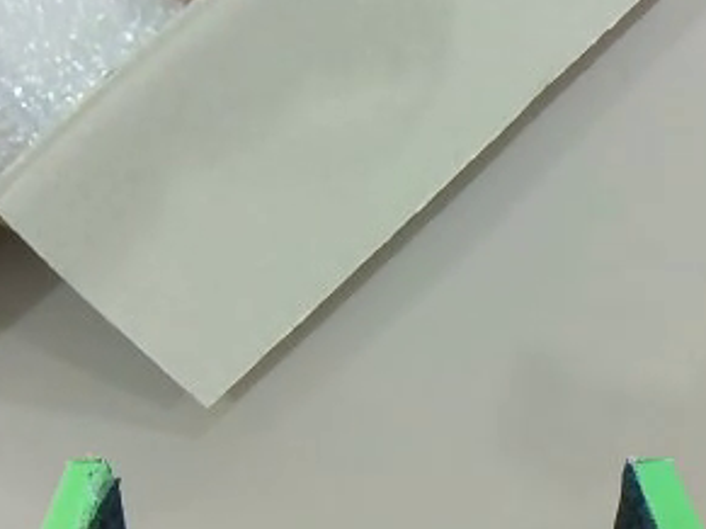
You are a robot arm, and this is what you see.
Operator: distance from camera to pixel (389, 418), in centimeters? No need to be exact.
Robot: About 39 cm
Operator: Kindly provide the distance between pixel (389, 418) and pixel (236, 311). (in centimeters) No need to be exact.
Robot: About 9 cm
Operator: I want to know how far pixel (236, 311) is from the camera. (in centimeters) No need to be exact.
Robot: About 35 cm
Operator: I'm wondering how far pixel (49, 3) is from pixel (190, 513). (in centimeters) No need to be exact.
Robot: About 25 cm
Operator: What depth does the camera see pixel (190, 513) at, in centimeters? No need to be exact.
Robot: About 38 cm
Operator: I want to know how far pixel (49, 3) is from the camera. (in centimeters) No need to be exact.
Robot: About 40 cm
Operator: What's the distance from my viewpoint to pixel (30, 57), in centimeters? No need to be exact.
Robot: About 39 cm
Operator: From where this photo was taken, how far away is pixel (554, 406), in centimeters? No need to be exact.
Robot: About 39 cm
